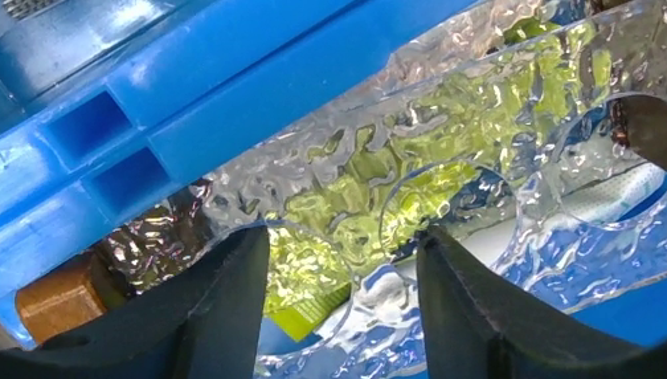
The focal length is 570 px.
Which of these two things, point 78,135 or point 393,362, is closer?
point 78,135

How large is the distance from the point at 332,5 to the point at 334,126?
0.046m

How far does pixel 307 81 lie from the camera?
0.321 feet

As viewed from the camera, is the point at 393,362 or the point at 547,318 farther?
the point at 393,362

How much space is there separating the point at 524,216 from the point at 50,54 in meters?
0.153

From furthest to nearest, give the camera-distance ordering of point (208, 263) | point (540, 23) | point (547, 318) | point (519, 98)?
point (540, 23) > point (519, 98) > point (208, 263) > point (547, 318)

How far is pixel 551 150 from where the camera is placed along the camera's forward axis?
0.464 ft

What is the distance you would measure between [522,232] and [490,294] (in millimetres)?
64

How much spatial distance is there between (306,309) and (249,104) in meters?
0.078

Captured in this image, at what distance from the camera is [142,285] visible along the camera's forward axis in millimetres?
151

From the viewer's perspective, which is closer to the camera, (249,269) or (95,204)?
(95,204)

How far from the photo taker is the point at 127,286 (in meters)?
0.151

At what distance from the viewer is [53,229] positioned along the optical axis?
0.104 m

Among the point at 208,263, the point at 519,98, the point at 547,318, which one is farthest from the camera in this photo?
the point at 519,98

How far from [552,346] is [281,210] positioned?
0.283 ft

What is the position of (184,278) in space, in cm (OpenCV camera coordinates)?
(-2.7, 1.6, 10.4)

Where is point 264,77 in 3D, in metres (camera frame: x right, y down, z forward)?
(-0.012, -0.019, 0.097)

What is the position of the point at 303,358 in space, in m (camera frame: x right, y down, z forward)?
(-0.008, 0.047, 0.164)

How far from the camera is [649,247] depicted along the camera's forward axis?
0.512ft

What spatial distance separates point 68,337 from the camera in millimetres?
77

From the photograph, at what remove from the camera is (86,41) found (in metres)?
0.183

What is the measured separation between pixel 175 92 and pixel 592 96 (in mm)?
96

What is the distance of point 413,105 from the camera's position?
13.6 centimetres
